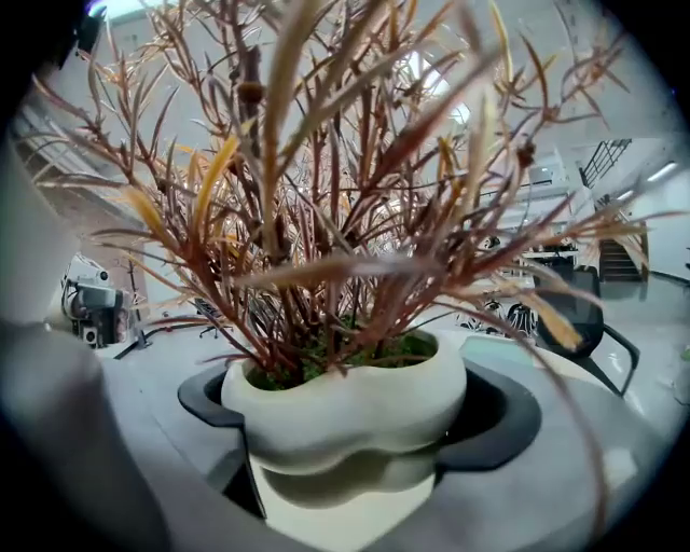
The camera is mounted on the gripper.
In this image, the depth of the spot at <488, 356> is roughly 38.3 cm.
